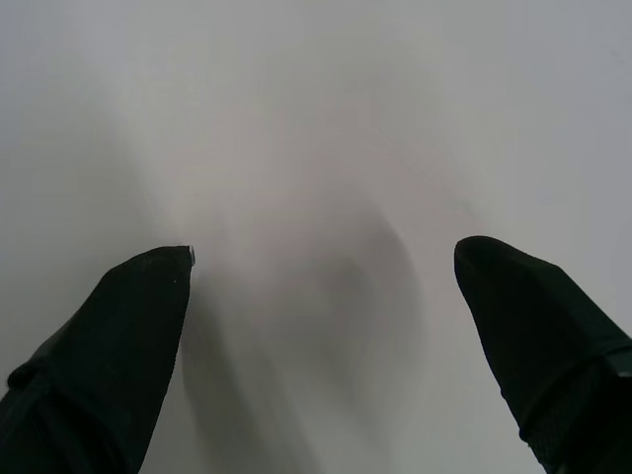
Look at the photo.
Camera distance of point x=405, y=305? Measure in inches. Around 5 inches.
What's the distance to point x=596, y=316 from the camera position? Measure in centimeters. Around 6 centimeters.
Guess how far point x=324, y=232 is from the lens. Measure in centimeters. Around 12 centimeters.
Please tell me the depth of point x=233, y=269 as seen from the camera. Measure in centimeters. Around 11 centimeters.
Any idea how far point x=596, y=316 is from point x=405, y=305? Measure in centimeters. Around 6 centimeters.
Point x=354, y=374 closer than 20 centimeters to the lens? Yes.
